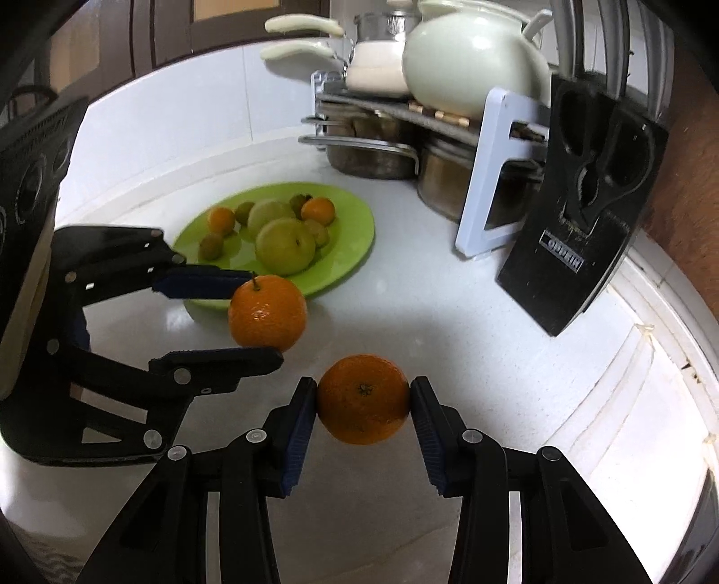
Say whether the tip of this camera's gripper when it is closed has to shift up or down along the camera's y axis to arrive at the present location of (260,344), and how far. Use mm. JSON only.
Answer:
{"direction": "up", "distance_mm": 20}

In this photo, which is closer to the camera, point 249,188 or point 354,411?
point 354,411

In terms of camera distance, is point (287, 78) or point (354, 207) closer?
point (354, 207)

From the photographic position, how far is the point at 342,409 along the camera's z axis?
10.2cm

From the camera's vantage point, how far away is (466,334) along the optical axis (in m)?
0.205

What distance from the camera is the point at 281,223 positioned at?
20.8 cm

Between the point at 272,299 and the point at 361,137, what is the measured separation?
0.319 meters

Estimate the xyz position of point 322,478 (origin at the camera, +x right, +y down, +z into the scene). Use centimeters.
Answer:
(-2.4, 9.7, 13.5)

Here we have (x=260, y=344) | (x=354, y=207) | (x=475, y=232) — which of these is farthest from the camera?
(x=354, y=207)

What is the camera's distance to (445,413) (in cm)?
9.2

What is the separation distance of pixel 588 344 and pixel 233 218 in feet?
1.277

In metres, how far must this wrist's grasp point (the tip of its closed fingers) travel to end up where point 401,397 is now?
0.026

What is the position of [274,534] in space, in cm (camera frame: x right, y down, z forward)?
(-5.0, 12.5, 10.9)

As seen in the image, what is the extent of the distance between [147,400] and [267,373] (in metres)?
0.058

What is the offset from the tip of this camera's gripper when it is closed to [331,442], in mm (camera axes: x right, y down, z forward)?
(-21, 43, 21)

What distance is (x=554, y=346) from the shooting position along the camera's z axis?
197mm

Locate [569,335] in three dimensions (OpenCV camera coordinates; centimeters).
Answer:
(19.0, 2.4, 20.4)

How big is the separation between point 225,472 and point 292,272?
6.92 inches

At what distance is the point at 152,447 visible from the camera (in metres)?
0.063

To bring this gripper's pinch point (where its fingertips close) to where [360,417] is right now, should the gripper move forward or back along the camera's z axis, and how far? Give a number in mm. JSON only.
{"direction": "back", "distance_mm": 29}

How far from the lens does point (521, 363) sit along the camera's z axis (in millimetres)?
188

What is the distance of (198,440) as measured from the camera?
141 millimetres

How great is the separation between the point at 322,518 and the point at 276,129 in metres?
0.572

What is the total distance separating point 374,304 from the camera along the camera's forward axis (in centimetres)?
22.3

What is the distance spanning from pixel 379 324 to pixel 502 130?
0.178m

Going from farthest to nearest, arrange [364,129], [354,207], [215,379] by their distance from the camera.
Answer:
[364,129] → [354,207] → [215,379]

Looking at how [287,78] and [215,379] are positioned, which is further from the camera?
[287,78]
